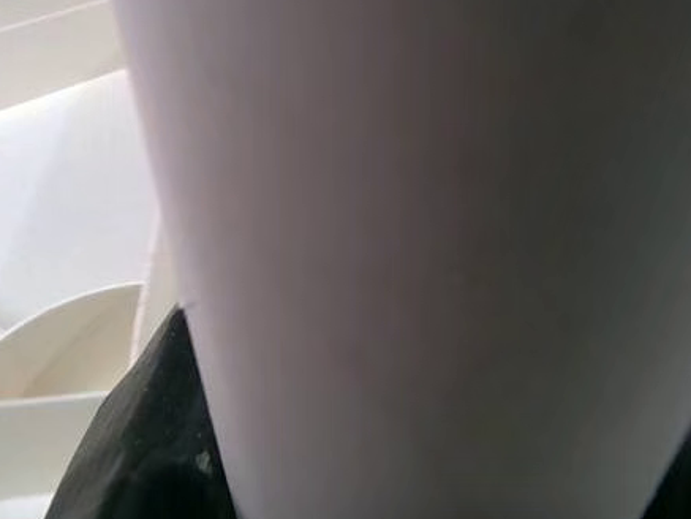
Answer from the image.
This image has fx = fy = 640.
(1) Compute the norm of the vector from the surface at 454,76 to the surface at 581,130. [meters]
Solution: about 0.010m
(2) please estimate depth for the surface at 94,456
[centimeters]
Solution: about 6.2cm
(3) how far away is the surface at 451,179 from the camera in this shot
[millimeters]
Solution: about 46mm
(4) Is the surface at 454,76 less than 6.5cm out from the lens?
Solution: yes
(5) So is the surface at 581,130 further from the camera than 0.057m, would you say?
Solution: no
